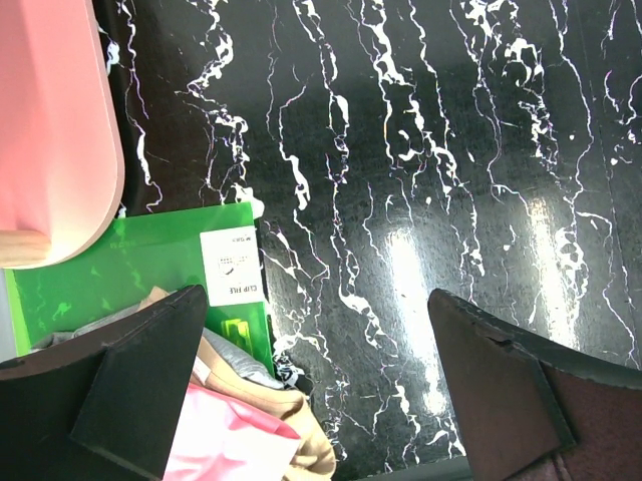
Operator: For my lab report, what is the width of the white label @ [231, 250]? Answer in a sentence.
Robot: That'd be about 0.053 meters.
Operator: How far apart, point to point, are the cloth @ [226, 440] and the white label @ [231, 250]? Tell me briefly.
Robot: About 0.160 meters, straight-line.
Operator: Which has the lower depth value, the cloth @ [226, 440] or the white label @ [231, 250]? Answer in a sentence.
Robot: It looks like the cloth is nearer.
